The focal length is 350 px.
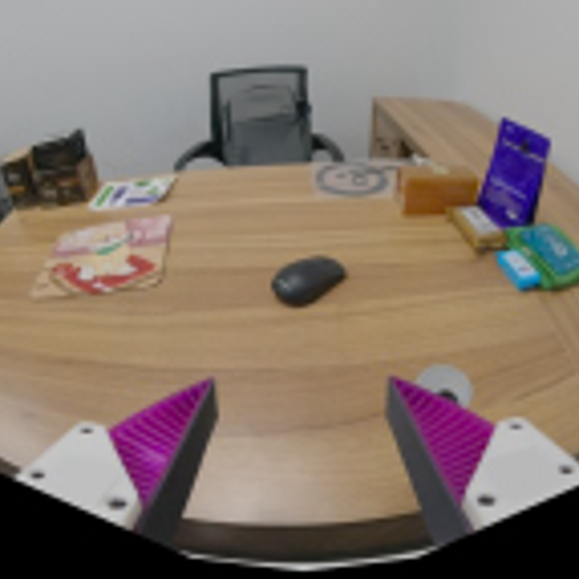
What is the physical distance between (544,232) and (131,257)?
73.0cm

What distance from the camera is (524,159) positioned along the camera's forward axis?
502 millimetres

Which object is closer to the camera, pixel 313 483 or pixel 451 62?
pixel 313 483

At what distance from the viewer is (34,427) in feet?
1.059

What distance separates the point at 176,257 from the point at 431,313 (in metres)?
0.401

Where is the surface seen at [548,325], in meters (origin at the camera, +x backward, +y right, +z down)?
(-0.405, 0.367, 0.064)

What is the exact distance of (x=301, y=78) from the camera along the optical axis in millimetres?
1299

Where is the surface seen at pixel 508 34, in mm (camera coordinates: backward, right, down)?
(-866, 823, -932)

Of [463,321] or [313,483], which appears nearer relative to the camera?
[313,483]

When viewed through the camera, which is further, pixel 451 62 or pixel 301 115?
pixel 451 62

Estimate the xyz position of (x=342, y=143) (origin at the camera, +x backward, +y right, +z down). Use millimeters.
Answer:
(-1851, 293, -811)

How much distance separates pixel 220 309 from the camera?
0.472 meters

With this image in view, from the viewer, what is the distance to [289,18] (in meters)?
1.381

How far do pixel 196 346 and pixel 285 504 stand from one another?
0.221 meters

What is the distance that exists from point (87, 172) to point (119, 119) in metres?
1.289

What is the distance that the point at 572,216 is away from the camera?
605 mm

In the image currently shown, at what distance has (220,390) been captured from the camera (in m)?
0.380

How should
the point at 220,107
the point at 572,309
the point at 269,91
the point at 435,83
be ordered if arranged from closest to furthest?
the point at 572,309, the point at 269,91, the point at 220,107, the point at 435,83

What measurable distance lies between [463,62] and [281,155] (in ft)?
3.368

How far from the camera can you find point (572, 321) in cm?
40.2

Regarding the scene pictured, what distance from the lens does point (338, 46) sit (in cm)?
148.2

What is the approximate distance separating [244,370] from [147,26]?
186.5 centimetres

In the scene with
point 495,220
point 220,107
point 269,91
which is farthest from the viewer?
point 220,107
